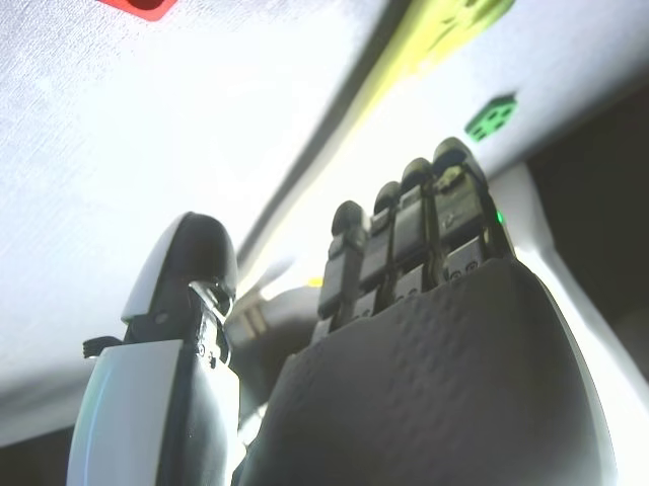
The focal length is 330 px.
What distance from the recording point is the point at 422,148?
1.007 feet

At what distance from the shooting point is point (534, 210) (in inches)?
20.52

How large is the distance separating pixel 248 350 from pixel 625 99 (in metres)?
0.648

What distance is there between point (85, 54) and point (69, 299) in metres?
0.207

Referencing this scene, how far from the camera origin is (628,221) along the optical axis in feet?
1.573

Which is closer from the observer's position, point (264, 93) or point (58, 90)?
point (58, 90)

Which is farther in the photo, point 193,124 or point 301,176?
point 301,176

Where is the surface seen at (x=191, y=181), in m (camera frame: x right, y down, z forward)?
(-0.093, -0.043, 0.200)

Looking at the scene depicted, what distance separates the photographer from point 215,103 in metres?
0.160

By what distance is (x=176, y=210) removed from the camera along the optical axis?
0.217 meters

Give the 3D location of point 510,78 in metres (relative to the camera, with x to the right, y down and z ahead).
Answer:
(0.138, -0.144, 0.270)

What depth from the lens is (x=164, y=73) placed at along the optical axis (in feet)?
0.442

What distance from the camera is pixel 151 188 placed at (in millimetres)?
190

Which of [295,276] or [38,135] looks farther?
[295,276]

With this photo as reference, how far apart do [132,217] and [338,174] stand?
0.151 m

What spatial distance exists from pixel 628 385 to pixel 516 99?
1.311ft

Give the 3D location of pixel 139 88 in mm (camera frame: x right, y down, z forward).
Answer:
(-85, -68, 135)

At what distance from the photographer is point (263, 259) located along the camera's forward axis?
12.74 inches

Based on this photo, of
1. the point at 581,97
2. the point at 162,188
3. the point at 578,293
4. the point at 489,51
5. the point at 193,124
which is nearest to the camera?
the point at 193,124

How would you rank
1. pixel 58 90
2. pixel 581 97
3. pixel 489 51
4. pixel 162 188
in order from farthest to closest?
pixel 581 97 → pixel 489 51 → pixel 162 188 → pixel 58 90

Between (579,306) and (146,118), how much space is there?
568mm

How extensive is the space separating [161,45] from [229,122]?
51 mm

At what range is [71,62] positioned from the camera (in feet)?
0.376
